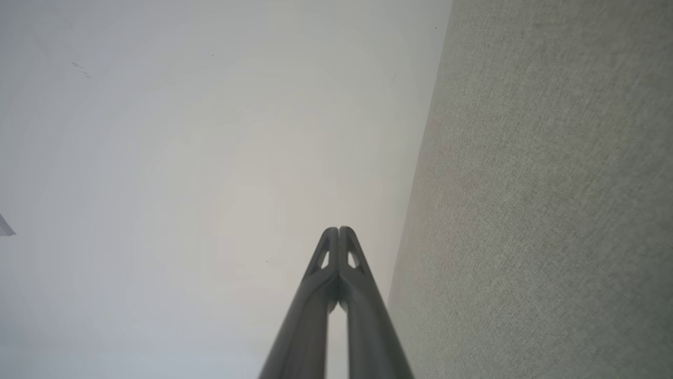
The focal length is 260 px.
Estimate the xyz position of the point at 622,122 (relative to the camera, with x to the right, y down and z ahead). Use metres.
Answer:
(0.118, -0.035, 0.102)

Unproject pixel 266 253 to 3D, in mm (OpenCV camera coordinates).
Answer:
(-195, 126, 719)

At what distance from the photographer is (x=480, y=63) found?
0.640 ft

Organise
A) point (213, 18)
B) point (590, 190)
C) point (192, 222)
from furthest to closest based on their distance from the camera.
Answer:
point (192, 222), point (213, 18), point (590, 190)

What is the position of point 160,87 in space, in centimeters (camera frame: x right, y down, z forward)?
(-35.7, -24.5, 51.6)

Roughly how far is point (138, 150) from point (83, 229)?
0.981 feet

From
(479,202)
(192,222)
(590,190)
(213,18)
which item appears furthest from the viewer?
(192,222)

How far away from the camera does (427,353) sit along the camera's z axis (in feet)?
0.998

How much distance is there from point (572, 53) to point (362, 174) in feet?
1.647

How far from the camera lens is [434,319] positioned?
283 mm

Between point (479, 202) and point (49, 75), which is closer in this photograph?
point (479, 202)

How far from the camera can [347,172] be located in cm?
61.6

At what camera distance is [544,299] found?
0.462 ft

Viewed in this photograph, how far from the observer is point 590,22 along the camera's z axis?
0.111m

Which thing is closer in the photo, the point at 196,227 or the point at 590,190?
the point at 590,190

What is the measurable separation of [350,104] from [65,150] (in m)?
0.629

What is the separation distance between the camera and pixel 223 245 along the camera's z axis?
0.699 m

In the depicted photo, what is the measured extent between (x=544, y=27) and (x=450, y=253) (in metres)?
0.178

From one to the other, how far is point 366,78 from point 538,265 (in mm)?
476

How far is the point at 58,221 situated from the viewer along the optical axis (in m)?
0.621

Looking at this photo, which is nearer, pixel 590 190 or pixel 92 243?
pixel 590 190

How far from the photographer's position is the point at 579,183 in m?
0.121

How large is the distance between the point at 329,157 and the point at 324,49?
0.696 feet
